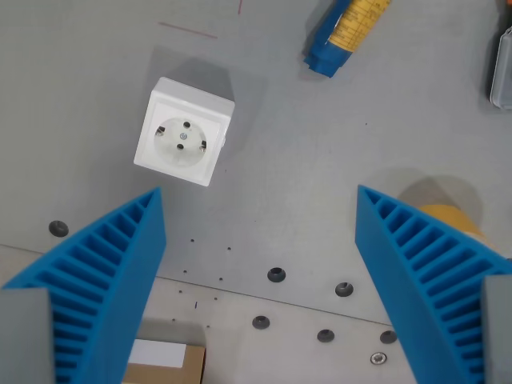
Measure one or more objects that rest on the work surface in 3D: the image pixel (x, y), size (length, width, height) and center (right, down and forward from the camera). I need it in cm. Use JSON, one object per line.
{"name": "white power socket", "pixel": [182, 135], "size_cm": [6.5, 6.1, 5.0], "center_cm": [-5.6, -4.9, 38.7]}

